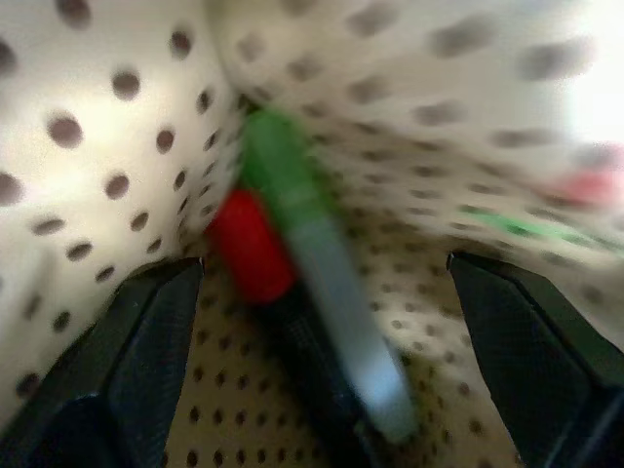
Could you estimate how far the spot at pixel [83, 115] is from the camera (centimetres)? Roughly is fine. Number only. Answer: 6
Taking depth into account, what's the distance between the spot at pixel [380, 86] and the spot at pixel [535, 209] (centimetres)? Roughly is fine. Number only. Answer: 4
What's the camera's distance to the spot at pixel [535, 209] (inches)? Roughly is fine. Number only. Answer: 3
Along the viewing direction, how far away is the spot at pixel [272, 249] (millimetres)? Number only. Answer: 116
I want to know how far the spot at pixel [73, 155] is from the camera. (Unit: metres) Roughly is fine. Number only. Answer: 0.06
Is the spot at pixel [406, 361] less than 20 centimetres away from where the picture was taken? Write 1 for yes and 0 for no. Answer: 1
